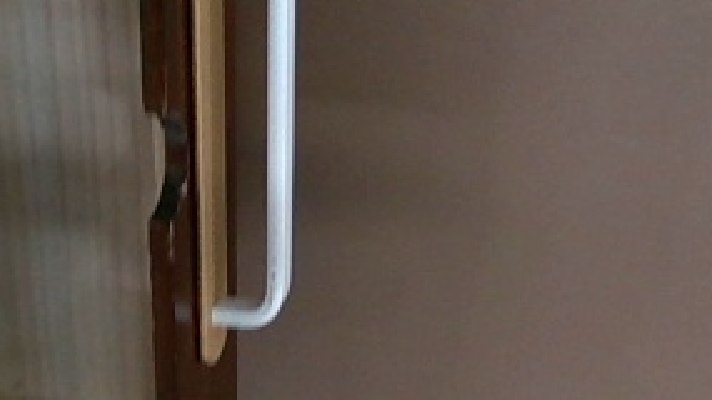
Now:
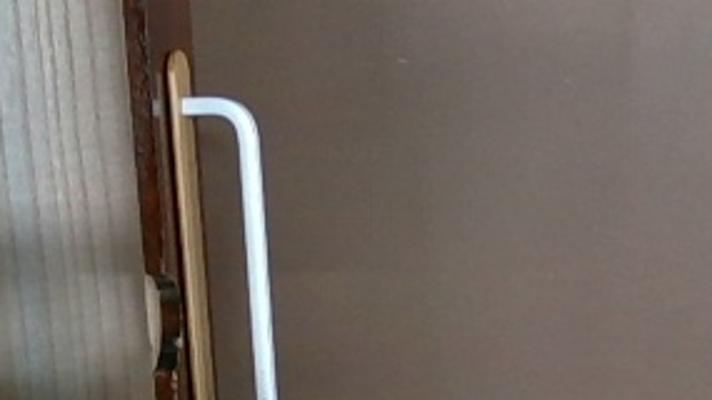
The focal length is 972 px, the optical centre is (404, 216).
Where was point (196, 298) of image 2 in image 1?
[210, 133]
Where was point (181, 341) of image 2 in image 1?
[185, 187]
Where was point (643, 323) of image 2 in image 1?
out of view
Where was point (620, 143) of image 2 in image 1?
out of view
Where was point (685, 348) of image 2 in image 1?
out of view
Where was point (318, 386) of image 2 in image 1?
[357, 227]
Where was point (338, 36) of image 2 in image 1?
out of view
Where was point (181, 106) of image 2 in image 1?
out of view
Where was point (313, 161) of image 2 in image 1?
out of view
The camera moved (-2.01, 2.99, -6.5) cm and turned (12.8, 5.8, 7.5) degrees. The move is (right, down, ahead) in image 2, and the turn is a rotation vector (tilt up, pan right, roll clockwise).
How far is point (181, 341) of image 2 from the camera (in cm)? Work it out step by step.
Match in image 1: (185, 187)
Lens distortion: small
Without the rotation = (185, 187) rotated by (-12.8, -5.8, -7.5) degrees = (85, 446)
Parallax in y = 446 - 341 = 105 px
Pixels from centre = 446 - 216 = 230 px
Depth = (focal length * move down - pixels from centre * move ahead) / parallax = (972 * 2.99 - 230 * (-6.5)) / 105 = (2906.28 - (-1495)) / 105 = 4401.28 / 105 = 41.9 cm
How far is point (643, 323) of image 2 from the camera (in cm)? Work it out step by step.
Match in image 1: out of view, so can't triangulate
Depth ≈ 58.4 cm
